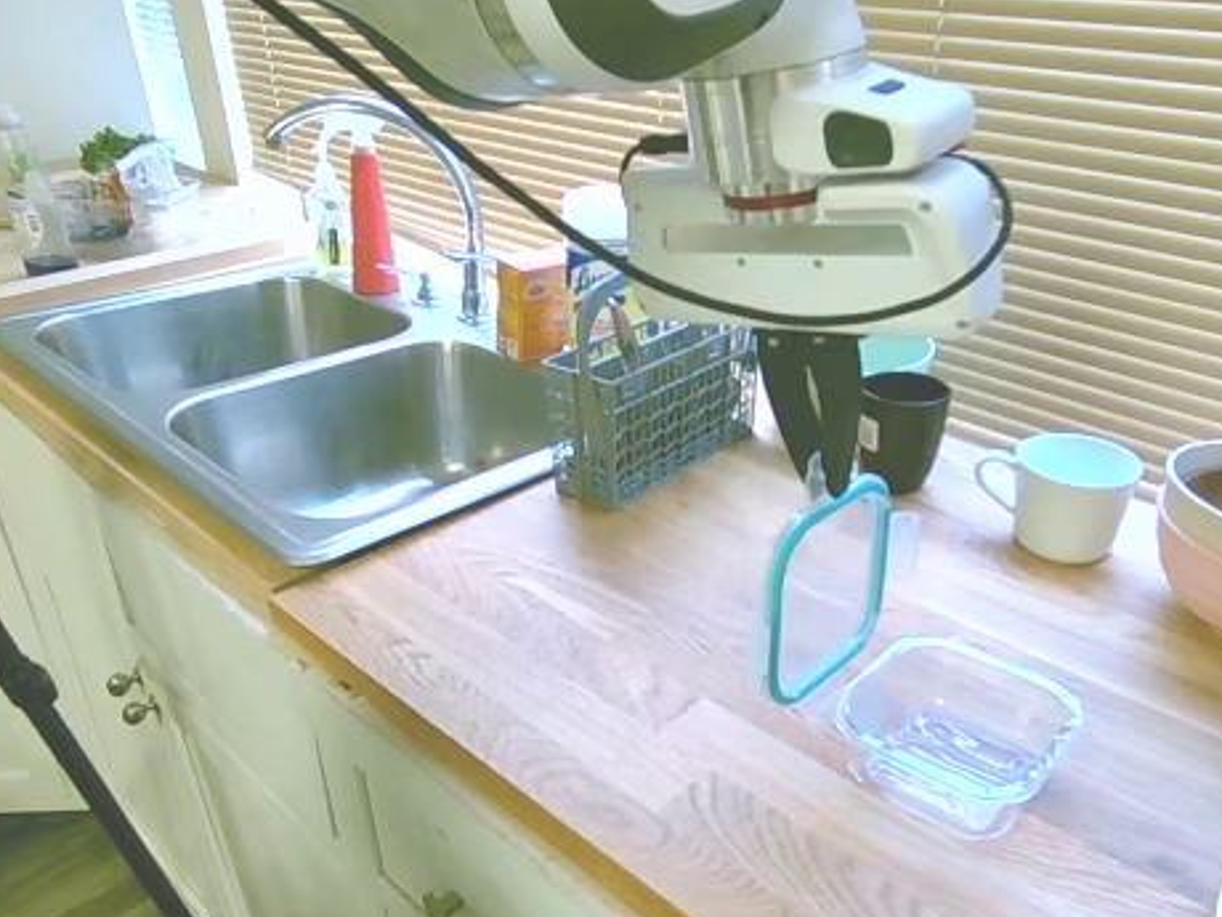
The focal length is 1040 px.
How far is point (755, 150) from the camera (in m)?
0.457
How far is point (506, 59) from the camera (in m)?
0.412
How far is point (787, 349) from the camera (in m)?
0.540
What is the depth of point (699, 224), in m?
0.529
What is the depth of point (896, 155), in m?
0.429
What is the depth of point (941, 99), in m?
0.437
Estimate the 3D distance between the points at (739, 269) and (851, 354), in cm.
7.1
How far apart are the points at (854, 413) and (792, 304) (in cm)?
7.3
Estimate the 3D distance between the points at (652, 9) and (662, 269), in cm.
19.2
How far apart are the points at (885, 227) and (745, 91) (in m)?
0.085
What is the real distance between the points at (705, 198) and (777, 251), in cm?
4.6
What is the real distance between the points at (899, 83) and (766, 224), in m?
0.089
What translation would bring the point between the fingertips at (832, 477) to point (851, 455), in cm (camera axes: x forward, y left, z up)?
-1.1, -0.9, 1.1
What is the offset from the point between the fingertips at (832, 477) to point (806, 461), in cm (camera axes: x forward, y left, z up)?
-0.9, 1.6, 0.8
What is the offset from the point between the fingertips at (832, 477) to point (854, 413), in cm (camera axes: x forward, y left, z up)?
-2.5, -0.8, 3.3
